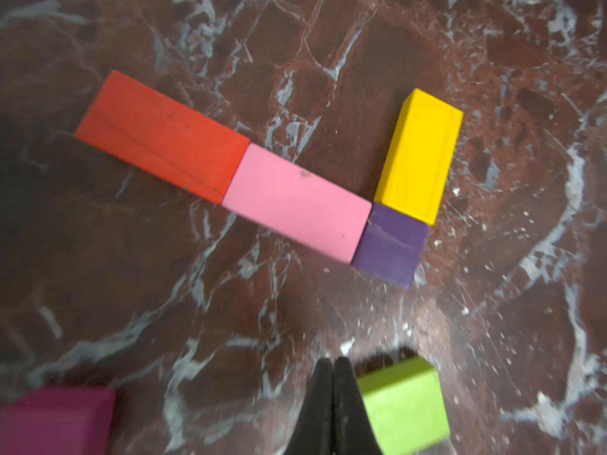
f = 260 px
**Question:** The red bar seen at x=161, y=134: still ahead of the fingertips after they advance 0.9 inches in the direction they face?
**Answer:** Yes.

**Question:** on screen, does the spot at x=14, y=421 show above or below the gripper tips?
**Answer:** Below.

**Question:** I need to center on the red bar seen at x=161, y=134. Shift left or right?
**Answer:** Left.

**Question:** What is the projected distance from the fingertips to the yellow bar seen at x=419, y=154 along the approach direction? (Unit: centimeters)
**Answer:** 6.6 centimeters.

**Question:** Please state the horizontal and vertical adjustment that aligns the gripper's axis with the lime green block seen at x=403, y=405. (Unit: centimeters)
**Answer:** Right 3.1 centimeters, down 3.0 centimeters.

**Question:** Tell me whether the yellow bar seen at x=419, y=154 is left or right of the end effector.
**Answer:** Right.

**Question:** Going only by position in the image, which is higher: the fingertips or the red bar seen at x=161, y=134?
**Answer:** The red bar seen at x=161, y=134.

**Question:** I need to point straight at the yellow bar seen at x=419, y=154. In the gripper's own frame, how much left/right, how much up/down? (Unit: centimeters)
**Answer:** Right 4.2 centimeters, up 6.1 centimeters.

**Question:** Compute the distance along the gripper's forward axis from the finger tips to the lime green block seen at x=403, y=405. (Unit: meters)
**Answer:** 0.006 meters.

